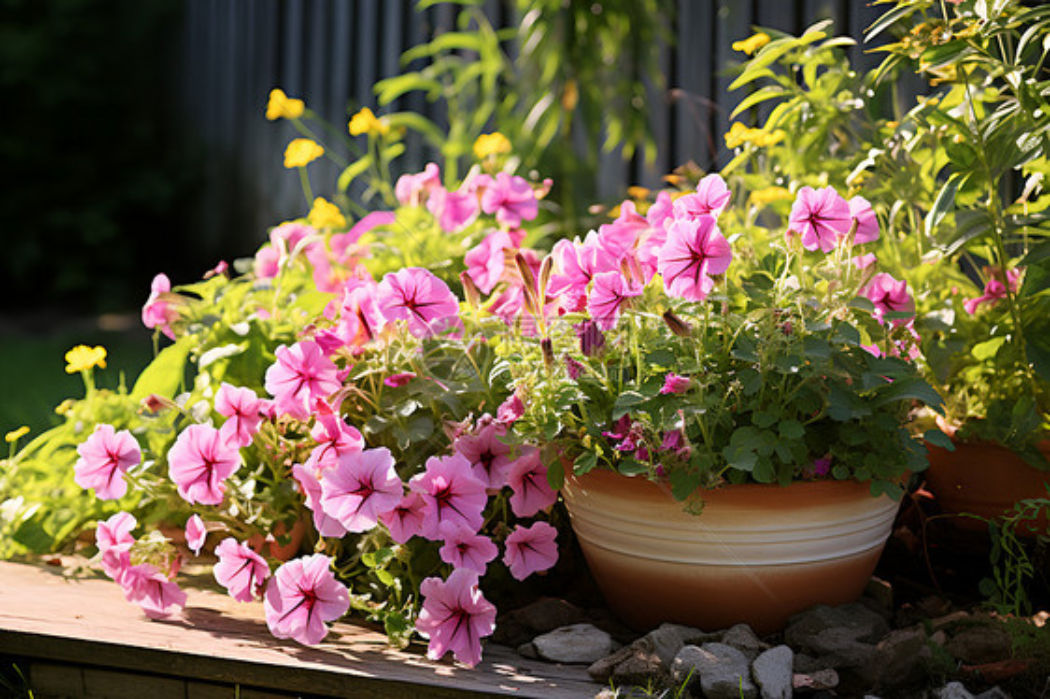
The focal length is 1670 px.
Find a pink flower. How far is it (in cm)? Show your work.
Pixel: (454, 617)
Endpoints: (453, 570), (462, 662)
Span in the image = √((462 - 453)² + (662 - 570)²) = 92 px
Actual span ≈ 8.0 cm
Distance = focal length · actual span / span in the image = 1670 · 8.0 / 92 = 145.2 cm
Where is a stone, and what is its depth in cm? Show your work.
Pixel: (574, 643)
Endpoints: (537, 645), (613, 643)
Span in the image = √((613 - 537)² + (645 - 643)²) = 76 px
Actual span ≈ 7.0 cm
Distance = focal length · actual span / span in the image = 1670 · 7.0 / 76 = 153.8 cm
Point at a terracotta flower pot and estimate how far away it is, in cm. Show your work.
Pixel: (727, 548)
Endpoints: (581, 544), (880, 548)
Span in the image = √((880 - 581)² + (548 - 544)²) = 299 px
Actual span ≈ 26.9 cm
Distance = focal length · actual span / span in the image = 1670 · 26.9 / 299 = 150.2 cm
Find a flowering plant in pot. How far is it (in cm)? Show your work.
Pixel: (720, 378)
Endpoints: (525, 404), (914, 348)
Span in the image = √((914 - 525)² + (404 - 348)²) = 393 px
Actual span ≈ 35.2 cm
Distance = focal length · actual span / span in the image = 1670 · 35.2 / 393 = 149.6 cm
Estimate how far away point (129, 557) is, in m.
1.574
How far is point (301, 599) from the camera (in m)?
1.486
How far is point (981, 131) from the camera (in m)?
1.562
